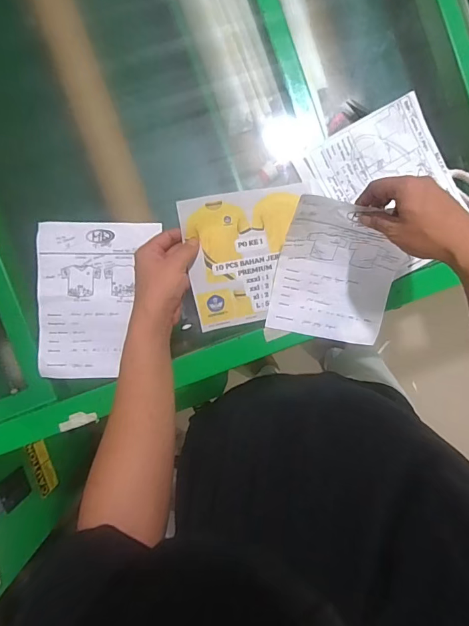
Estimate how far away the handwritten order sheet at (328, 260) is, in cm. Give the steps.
Edge pixels: (320, 196), (269, 340)
Actual size ≈ 20.4 cm
Apparent size = √((320 - 269)² + (340 - 196)²) = 153 px
Focal length ≈ 410 px
Depth = focal length · actual size / apparent size = 410 · 20.4 / 153 = 54.7 cm
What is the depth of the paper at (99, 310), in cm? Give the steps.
Edge pixels: (98, 222), (98, 379)
Actual size ≈ 21.1 cm
Apparent size = 379 - 222 = 157 px
Depth = focal length · actual size / apparent size = 410 · 21.1 / 157 = 55.1 cm
